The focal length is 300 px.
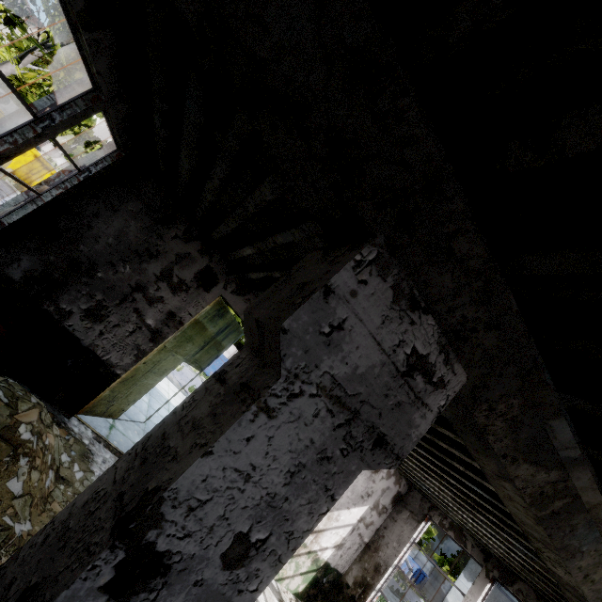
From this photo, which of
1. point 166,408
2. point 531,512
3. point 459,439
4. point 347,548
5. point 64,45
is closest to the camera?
point 531,512

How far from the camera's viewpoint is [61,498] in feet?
14.6

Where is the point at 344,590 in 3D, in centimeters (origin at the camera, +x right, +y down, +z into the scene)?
(126, 836, 870)

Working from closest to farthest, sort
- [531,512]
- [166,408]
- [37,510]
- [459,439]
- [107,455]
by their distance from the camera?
[531,512] < [459,439] < [37,510] < [107,455] < [166,408]

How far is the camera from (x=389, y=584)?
24.8m

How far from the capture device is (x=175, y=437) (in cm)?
116

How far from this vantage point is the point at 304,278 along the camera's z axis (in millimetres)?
1295

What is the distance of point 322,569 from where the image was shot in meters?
8.73

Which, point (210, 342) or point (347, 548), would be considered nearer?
point (210, 342)

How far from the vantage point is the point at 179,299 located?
21.9 ft

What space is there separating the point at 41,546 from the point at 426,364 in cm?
164

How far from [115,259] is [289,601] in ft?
31.5

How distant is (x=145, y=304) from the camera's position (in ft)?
21.1

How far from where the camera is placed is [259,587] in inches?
41.4

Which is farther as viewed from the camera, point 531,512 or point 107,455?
point 107,455

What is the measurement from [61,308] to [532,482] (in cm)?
733

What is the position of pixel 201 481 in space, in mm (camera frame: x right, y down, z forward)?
(-312, 566, 946)

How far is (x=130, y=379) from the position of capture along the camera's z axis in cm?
690

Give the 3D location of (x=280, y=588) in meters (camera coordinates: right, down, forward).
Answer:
(-0.54, 7.70, 8.07)

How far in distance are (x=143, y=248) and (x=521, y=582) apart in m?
11.1

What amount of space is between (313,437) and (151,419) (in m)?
10.5

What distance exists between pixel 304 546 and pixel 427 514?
374cm

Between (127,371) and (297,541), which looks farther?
(127,371)
